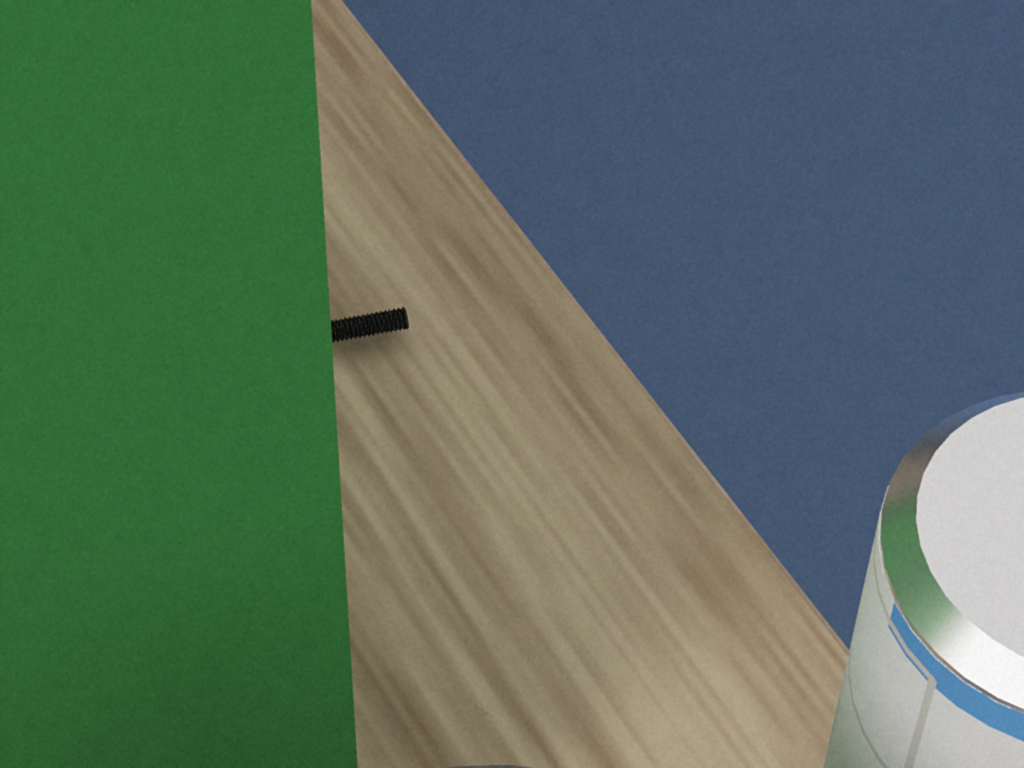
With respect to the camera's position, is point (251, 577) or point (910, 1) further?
point (910, 1)

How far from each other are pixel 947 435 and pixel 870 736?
0.042 m

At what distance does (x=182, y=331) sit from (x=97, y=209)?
2.4 cm

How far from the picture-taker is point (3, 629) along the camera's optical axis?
0.934ft

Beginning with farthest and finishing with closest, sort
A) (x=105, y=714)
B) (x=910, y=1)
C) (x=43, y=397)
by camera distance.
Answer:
(x=910, y=1) > (x=105, y=714) > (x=43, y=397)

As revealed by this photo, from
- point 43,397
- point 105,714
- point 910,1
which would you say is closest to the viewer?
point 43,397

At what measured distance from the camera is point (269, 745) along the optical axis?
0.333 meters

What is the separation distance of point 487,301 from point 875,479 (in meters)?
0.899

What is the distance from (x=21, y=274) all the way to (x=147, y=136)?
0.065ft

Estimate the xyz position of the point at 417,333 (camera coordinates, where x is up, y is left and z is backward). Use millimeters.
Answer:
(10, 20, -498)

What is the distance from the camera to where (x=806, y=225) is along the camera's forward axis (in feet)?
4.936

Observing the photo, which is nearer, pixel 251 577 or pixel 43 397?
pixel 43 397

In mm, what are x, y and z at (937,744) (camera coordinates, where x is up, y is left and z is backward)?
(-46, -54, -304)

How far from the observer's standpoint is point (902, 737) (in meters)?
0.310

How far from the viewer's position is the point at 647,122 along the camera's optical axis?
61.50 inches

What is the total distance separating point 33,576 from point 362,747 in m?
0.162

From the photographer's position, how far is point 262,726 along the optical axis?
1.078 ft

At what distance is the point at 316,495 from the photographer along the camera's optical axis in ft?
0.975

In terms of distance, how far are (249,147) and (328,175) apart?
0.919 ft

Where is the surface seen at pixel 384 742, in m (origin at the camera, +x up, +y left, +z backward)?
(-0.065, 0.023, -0.434)

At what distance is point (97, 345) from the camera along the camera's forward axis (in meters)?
0.258

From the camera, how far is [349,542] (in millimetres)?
463
